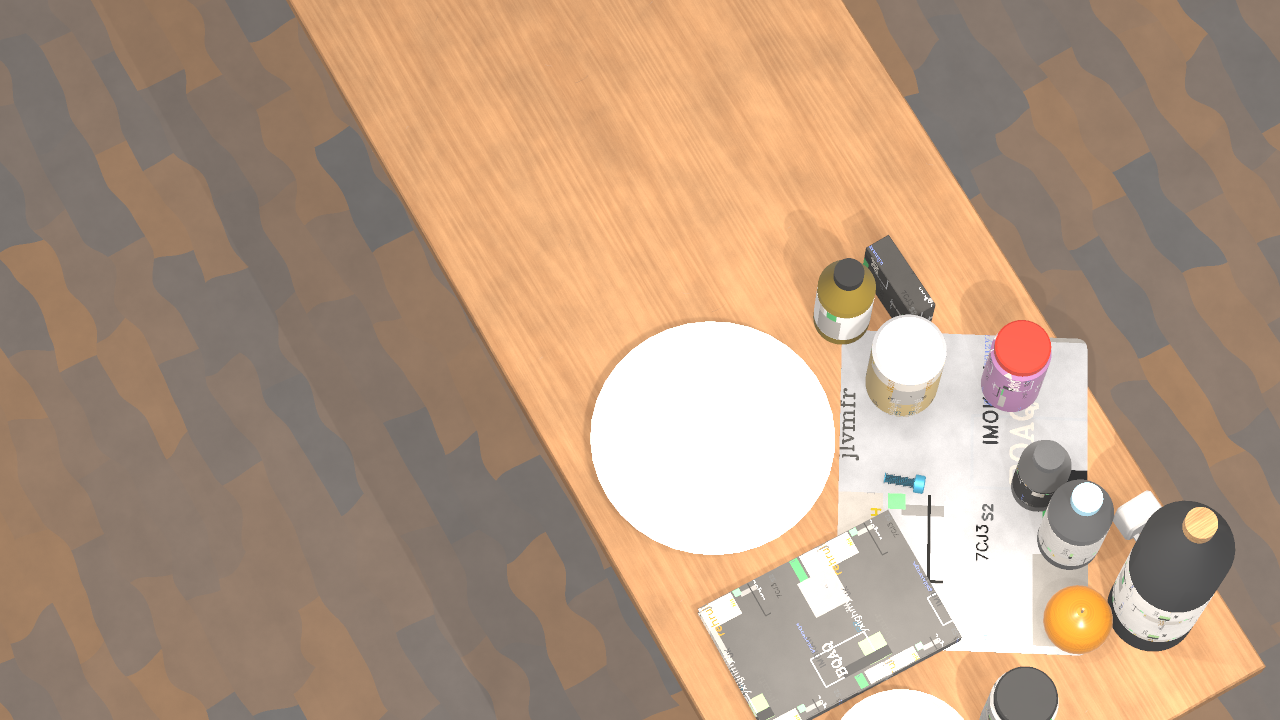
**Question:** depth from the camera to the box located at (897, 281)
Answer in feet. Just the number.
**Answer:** 10.8

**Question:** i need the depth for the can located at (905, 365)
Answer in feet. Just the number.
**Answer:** 10.5

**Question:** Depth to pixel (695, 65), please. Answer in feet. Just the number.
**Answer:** 11.3

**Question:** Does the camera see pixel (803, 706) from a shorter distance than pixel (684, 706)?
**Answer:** Yes.

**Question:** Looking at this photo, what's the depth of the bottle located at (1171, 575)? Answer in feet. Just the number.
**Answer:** 9.9

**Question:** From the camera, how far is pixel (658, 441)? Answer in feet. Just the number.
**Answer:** 10.8

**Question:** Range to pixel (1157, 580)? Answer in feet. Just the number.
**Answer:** 9.9

